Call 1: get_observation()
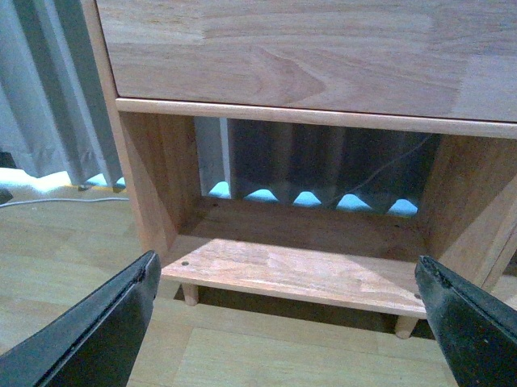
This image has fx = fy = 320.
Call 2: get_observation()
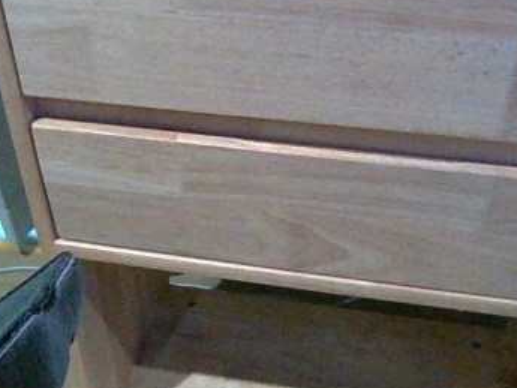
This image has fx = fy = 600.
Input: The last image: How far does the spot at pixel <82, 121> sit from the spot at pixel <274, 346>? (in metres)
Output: Roughly 0.506 m
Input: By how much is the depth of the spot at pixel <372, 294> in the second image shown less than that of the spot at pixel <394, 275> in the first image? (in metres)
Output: 0.083 m
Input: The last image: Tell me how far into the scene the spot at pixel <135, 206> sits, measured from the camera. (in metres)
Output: Roughly 0.534 m
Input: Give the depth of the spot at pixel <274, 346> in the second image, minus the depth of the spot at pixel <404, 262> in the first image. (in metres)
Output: 0.240 m
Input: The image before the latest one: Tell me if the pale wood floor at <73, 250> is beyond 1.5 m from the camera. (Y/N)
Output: N
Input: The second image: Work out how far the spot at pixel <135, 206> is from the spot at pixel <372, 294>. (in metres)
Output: Roughly 0.224 m
